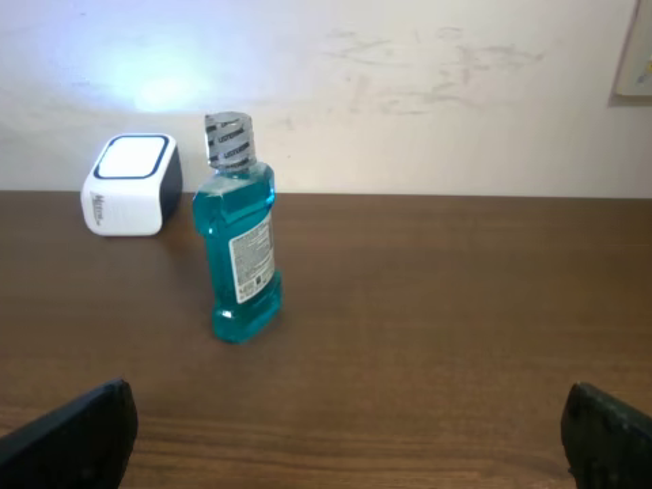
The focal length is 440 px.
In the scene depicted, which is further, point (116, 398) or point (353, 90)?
point (353, 90)

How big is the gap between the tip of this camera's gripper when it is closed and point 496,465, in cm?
21.8

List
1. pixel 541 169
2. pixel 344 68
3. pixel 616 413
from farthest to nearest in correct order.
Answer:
pixel 541 169 → pixel 344 68 → pixel 616 413

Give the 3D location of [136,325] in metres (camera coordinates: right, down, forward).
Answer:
(-0.163, 0.070, 0.388)

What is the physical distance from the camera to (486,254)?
0.477 m

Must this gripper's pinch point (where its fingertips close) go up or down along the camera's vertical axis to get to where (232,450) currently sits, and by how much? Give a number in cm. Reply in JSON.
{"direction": "down", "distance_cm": 9.4}

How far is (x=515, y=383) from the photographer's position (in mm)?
317

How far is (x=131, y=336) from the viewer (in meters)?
0.375

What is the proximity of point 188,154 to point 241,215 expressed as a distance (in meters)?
0.353

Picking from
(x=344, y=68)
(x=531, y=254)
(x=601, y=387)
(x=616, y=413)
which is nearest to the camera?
(x=616, y=413)

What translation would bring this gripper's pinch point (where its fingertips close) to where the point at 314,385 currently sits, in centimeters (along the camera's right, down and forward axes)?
(-1.2, 6.8, 22.7)

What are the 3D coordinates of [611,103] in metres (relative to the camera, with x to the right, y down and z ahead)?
(0.366, -0.180, 0.542)

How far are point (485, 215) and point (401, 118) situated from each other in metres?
0.167

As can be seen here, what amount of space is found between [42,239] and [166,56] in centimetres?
26.8

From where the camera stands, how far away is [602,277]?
1.418 feet

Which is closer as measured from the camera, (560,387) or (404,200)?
(560,387)

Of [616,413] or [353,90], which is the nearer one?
[616,413]

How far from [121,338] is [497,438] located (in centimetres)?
29.9

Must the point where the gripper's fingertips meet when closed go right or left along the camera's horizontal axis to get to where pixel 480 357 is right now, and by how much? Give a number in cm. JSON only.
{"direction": "right", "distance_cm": 11.7}

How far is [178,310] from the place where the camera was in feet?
1.330

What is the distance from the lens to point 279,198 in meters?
0.620

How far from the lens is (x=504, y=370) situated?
1.080ft

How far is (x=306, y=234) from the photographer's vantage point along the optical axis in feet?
1.731

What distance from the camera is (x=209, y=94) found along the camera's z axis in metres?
0.579

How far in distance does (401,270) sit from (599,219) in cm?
29.7

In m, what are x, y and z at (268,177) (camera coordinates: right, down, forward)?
(-0.043, -0.050, 0.332)

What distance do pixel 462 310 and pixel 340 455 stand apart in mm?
182
